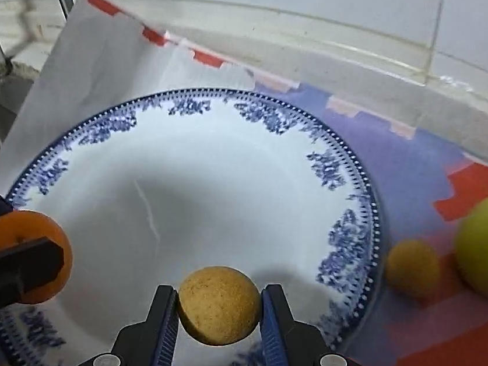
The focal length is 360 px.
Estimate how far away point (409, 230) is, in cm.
17.0
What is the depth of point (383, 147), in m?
0.202
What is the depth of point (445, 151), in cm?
19.1
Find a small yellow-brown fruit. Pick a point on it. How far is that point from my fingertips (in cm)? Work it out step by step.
Where the fingertips would meet: pixel (221, 297), depth ≈ 12.9 cm
Small yellow-brown fruit: pixel (221, 303), depth ≈ 11.0 cm
Ahead = object depth − fingertip depth = 11.0 − 12.9 = -1.9 cm
Right of the fingertips ≈ 0.0 cm
Down from the fingertips ≈ -0.3 cm
Distance = √(ahead² + right² + down²) = √((-1.9)² + 0.0² + (-0.3)²) = 1.9 cm
